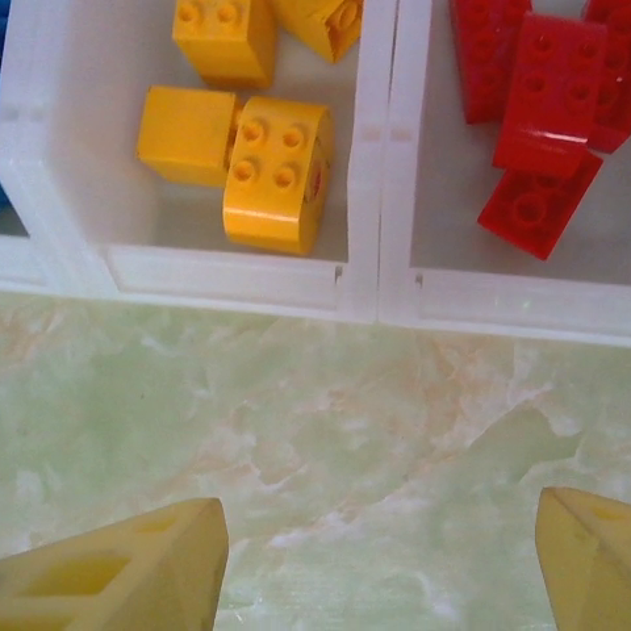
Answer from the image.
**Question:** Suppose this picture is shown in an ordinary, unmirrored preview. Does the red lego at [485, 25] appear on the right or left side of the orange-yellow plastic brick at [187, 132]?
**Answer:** right

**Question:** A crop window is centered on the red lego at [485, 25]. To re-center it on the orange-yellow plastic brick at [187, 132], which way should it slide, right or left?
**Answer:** left

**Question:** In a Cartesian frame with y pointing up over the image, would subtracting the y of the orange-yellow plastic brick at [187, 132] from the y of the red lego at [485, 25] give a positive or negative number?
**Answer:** positive

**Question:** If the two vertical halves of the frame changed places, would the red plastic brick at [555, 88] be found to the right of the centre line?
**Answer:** no

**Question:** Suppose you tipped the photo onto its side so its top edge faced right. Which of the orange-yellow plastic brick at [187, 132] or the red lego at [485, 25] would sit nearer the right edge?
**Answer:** the red lego

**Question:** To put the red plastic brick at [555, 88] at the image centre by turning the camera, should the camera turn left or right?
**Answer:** right

